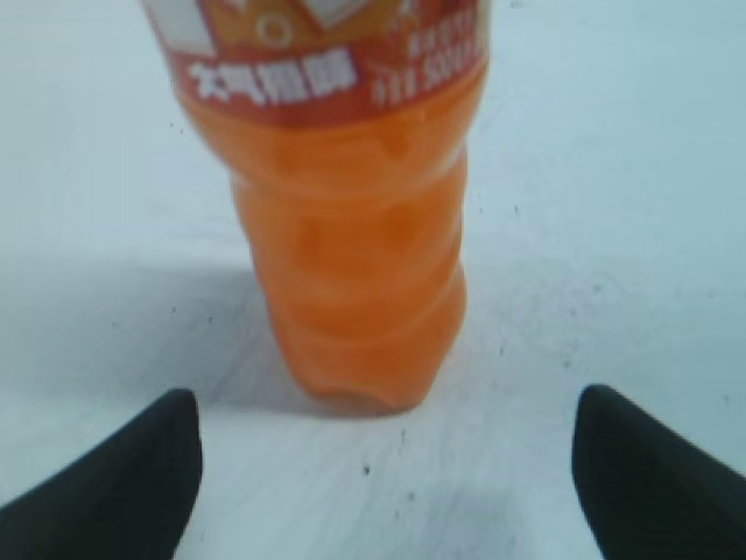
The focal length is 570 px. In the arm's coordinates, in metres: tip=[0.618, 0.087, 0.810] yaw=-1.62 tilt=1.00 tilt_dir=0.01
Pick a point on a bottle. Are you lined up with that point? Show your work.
Bottle: pixel (335, 105)
Going straight down, the gripper lands at: (397, 496)
Error right in the image ≈ -0.004 m
Error up in the image ≈ 0.028 m
Image right, in the arm's axes = (cos(yaw), sin(yaw)) = (cos(-1.62), sin(-1.62)) = (-0.049, -0.999)
Image up, in the arm's axes = (-sin(yaw), cos(yaw)) = (0.999, -0.049)
Move = error right × image right + error up × image up = -0.004 × (-0.049, -0.999) + 0.028 × (0.999, -0.049) = (0.028, 0.003) m
New position = tip + move = (0.618, 0.087) + (0.028, 0.003) = (0.646, 0.090) m
Length of the move = √(0.028² + 0.003²) = 0.028 m
Lined up (within 0.02 m)? 0.028 ≥ 0.02, so no
